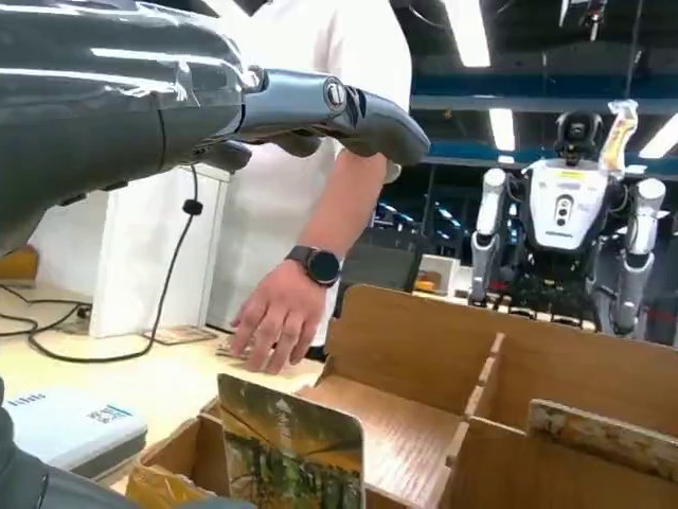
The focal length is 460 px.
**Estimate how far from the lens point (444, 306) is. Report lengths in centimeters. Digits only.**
26.5

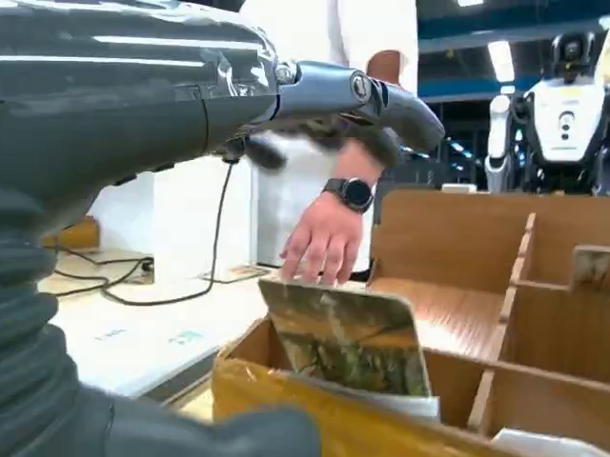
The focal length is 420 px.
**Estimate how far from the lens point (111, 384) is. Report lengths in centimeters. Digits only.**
22.5

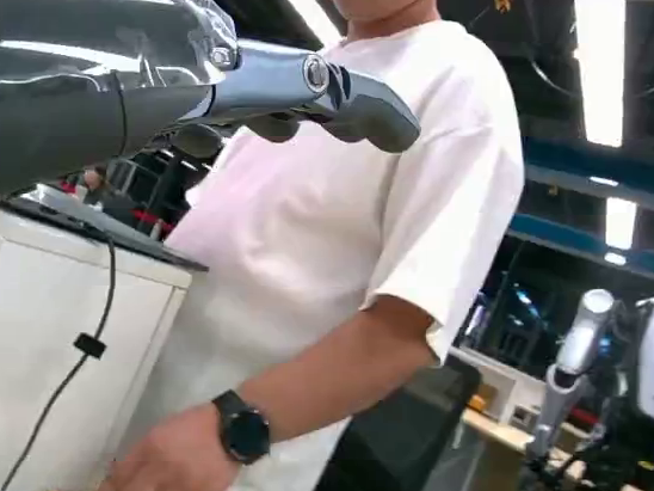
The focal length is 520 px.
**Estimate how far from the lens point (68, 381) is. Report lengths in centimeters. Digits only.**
42.7

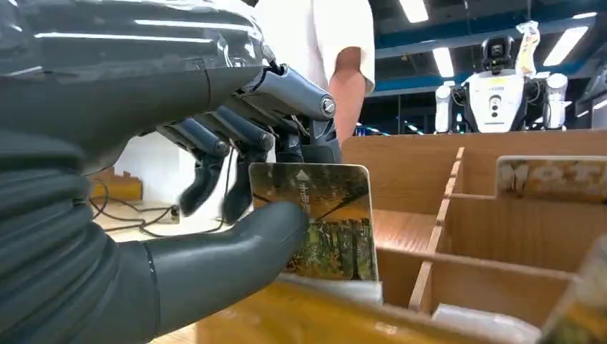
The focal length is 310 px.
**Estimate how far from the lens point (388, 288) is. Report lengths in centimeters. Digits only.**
13.7

